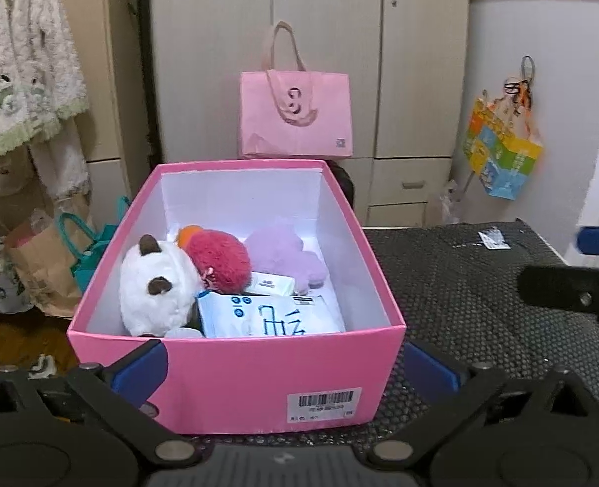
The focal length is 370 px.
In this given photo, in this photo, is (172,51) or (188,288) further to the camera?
(172,51)

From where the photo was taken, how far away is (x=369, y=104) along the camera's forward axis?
1139 millimetres

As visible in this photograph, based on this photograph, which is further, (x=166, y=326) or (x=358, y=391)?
(x=166, y=326)

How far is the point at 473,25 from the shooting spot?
1.062 meters

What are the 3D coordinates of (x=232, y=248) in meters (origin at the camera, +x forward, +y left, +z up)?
(0.322, 0.059, -0.004)

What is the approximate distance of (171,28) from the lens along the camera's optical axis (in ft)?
2.902

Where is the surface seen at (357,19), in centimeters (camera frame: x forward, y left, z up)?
(98.3, -18.5, 68.6)

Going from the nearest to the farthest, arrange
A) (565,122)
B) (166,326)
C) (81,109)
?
(166,326) → (565,122) → (81,109)

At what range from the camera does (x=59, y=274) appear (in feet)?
3.039

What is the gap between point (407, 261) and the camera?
45.7 centimetres

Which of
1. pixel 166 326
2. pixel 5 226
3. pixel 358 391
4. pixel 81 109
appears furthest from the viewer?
pixel 5 226

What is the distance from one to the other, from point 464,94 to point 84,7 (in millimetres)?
1337

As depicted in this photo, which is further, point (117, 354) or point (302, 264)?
point (302, 264)

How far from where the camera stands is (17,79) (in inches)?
25.74

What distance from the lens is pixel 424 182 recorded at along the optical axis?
134.6cm

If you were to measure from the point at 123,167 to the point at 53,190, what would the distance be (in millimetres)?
263

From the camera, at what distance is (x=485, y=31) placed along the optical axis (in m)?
1.007

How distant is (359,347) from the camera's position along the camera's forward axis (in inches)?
8.10

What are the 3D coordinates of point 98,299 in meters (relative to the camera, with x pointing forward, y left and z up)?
(0.230, 0.140, -0.038)

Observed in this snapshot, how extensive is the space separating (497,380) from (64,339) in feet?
4.545

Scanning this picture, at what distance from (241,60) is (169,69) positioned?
0.210 metres

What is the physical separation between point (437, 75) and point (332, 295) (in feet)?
3.540

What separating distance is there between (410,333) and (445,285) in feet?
0.327
